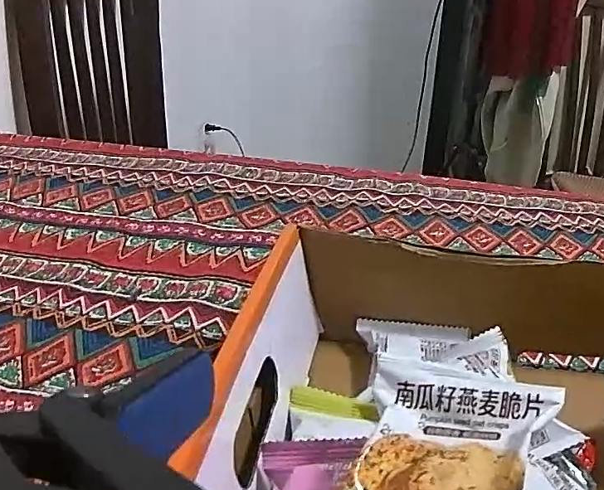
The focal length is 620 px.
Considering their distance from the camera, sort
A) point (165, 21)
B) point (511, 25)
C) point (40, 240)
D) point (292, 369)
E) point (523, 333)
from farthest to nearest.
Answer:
point (511, 25), point (165, 21), point (40, 240), point (523, 333), point (292, 369)

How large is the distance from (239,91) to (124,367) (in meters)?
1.55

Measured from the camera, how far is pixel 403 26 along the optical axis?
171.9cm

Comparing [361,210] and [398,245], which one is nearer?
[398,245]

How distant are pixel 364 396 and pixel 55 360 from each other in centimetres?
16.9

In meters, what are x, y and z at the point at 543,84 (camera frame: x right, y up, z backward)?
(0.563, 0.379, -1.348)

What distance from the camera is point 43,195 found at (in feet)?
1.68

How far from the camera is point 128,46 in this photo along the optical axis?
101.3 centimetres

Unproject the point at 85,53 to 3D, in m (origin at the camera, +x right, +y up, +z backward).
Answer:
(-0.339, 0.281, -0.876)

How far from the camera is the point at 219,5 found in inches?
59.44

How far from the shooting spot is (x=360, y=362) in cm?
33.5

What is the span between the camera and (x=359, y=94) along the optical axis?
1.82m

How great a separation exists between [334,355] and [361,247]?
6.3 centimetres

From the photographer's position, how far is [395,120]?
1.85 m

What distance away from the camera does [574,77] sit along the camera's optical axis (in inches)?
54.53

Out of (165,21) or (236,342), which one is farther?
(165,21)

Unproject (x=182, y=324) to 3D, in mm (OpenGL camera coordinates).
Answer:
(-71, -47, -360)

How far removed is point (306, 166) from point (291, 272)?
0.30m

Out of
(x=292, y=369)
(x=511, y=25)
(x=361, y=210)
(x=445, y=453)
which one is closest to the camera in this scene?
(x=445, y=453)

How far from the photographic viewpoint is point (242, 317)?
248mm

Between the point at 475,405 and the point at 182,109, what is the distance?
1301mm

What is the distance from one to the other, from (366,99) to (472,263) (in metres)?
1.58

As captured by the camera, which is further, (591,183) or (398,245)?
(591,183)
